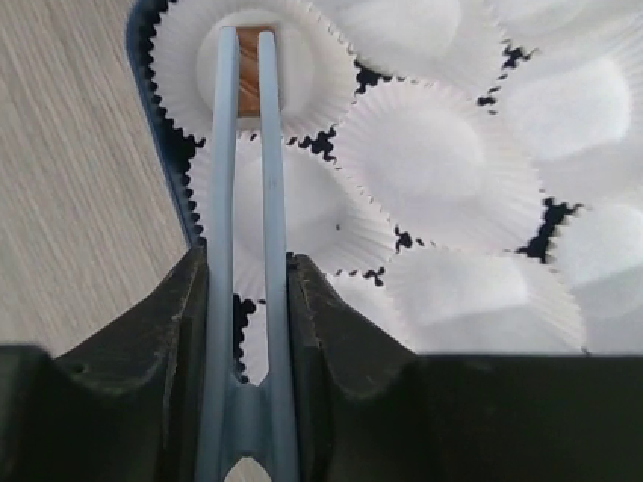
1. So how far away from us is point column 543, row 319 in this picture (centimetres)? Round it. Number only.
24
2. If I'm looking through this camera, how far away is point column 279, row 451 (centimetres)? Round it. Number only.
10
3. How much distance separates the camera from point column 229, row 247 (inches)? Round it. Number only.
5
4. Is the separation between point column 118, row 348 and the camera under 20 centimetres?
Yes.
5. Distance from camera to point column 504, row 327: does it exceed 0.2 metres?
Yes.
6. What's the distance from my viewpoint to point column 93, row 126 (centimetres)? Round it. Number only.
24
